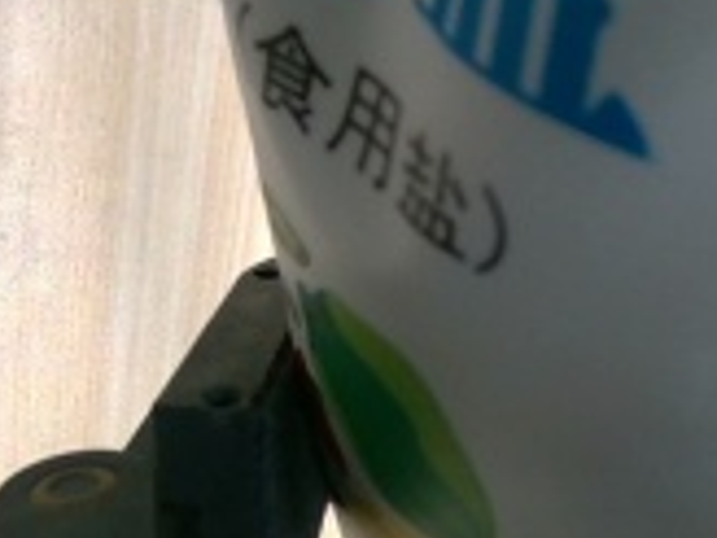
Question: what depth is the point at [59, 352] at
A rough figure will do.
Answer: 195 mm

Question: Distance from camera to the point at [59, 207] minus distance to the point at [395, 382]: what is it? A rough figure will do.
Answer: 115 mm

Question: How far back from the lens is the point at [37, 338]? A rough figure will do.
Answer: 190 mm

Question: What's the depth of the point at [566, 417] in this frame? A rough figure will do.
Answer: 60 mm

